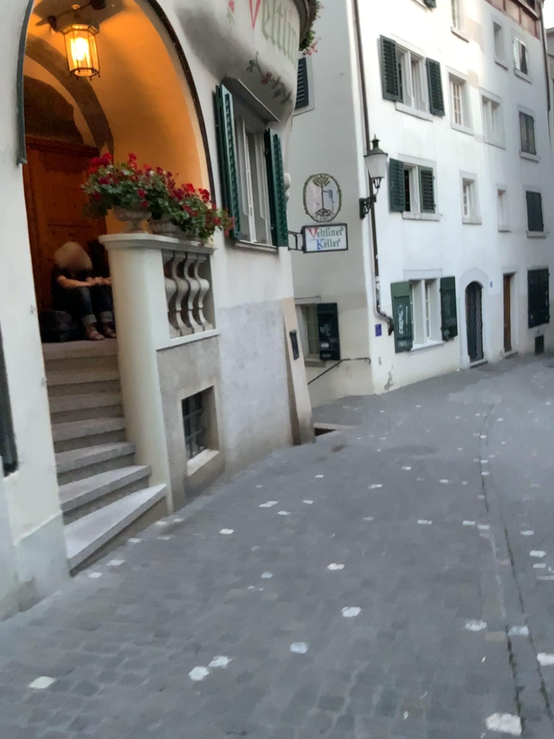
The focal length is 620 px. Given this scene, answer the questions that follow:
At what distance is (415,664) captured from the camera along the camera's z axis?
2.61m

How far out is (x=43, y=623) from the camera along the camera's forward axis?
301 cm

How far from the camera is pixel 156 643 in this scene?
2795mm

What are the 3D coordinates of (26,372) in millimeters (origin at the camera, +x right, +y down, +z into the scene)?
(-1364, 60, 3359)

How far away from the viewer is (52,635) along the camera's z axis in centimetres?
289

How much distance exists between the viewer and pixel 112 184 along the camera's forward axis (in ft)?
15.3

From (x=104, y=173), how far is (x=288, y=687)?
3821mm

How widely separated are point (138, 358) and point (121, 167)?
1482 millimetres

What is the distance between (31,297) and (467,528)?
3361mm

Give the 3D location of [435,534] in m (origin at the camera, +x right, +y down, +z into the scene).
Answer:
(1.15, 1.24, 4.41)

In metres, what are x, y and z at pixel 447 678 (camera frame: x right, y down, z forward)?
(0.70, 1.29, 2.50)

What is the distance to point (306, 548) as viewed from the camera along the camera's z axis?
4141mm

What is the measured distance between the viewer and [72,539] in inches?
155

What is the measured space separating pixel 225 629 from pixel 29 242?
3514 mm

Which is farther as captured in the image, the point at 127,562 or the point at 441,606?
the point at 127,562

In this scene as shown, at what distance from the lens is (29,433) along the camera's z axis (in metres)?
3.35

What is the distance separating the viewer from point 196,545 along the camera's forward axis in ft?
13.8

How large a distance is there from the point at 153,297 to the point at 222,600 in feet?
8.14

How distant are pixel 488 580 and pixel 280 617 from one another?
4.24 feet
